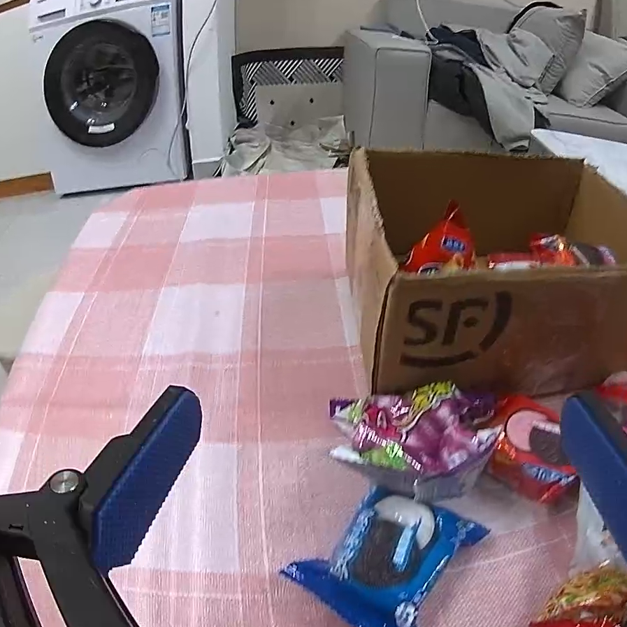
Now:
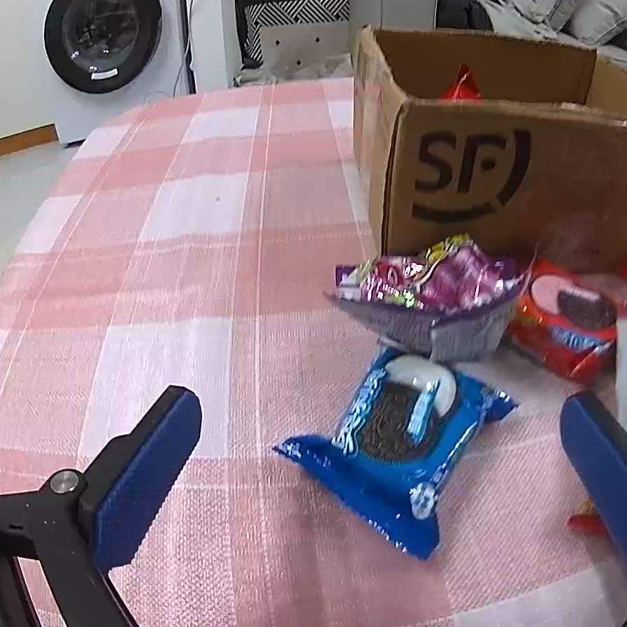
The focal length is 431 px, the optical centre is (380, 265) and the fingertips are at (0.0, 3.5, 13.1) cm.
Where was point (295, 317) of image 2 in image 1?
[294, 446]
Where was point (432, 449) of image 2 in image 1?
[413, 576]
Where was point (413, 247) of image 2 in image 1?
[401, 387]
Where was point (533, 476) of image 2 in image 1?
[501, 586]
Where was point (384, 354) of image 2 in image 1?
[373, 494]
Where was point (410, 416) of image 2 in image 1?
[395, 548]
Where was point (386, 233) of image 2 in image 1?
[376, 377]
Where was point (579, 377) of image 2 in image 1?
[547, 501]
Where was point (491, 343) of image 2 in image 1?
[467, 485]
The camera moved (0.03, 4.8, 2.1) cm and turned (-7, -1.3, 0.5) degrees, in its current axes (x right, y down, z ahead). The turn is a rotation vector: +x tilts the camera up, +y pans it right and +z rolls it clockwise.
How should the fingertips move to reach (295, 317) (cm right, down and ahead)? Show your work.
In image 1: (294, 446)
Lens distortion: too large to triangulate
Estimated depth ≈ 21.9 cm
Right of the camera = (x - centre x) * depth / focal length = (295 - 380) * 21.9 / 431 = -4.3 cm
Down from the camera = (y - centre y) * depth / focal length = (317 - 265) * 21.9 / 431 = 2.6 cm
From the fingertips = (right, down, depth) - fingertips = (-4.3, 2.6, 21.9) - (0.0, 3.5, 13.1) = (-4.3, -0.9, 8.8) cm
Is that point where the fingertips would close? no
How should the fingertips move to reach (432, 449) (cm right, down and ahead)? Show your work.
In image 1: (413, 576)
Lens distortion: too large to triangulate
Estimated depth ≈ 14.0 cm
Right of the camera ≈ 1.8 cm
Down from the camera ≈ 6.5 cm
From the fingertips = (right, down, depth) - fingertips = (1.8, 6.5, 14.0) - (0.0, 3.5, 13.1) = (1.8, 3.0, 0.9) cm
Is that point where the fingertips would close? no
